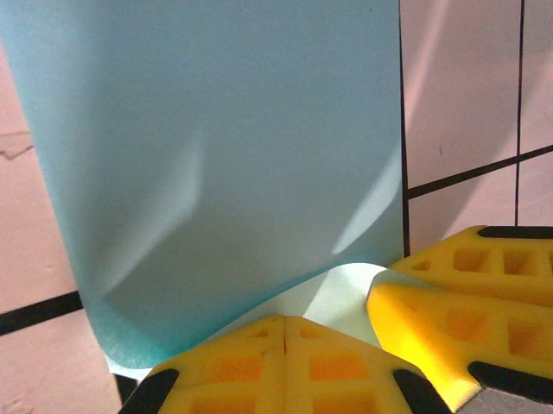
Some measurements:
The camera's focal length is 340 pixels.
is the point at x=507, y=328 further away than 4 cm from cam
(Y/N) Y
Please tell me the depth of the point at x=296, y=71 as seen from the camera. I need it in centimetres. ~9.0 cm
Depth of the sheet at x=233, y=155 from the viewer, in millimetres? ~82 mm
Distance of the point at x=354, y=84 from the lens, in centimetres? ~10.2 cm
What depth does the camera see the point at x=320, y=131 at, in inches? ~3.8 in
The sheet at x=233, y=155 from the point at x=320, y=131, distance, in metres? ~0.029 m
